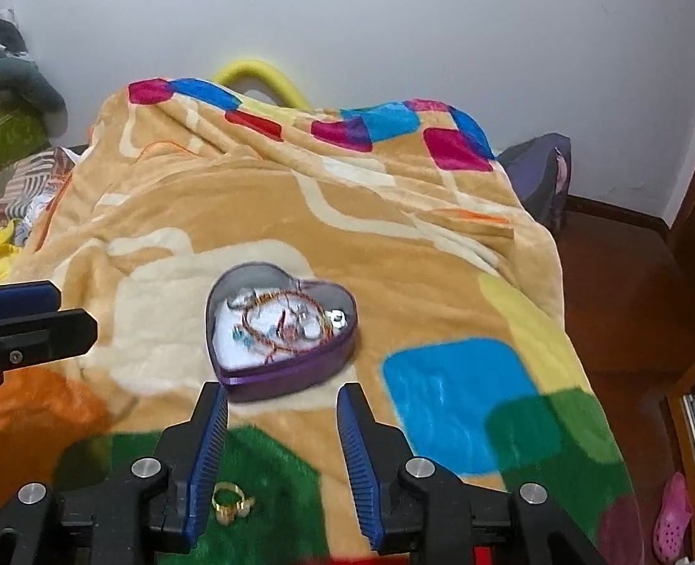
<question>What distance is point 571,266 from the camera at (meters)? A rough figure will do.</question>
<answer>It's roughly 1.28 meters from the lens.</answer>
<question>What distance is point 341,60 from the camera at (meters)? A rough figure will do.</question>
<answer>It's roughly 1.21 meters from the lens.</answer>
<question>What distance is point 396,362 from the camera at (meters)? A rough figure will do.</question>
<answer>It's roughly 0.25 meters from the lens.</answer>
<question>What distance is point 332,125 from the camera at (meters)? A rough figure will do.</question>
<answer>It's roughly 0.72 meters from the lens.</answer>
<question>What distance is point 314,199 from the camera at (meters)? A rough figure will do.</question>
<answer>It's roughly 0.36 meters from the lens.</answer>
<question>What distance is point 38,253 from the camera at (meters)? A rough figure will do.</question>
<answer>It's roughly 0.35 meters from the lens.</answer>
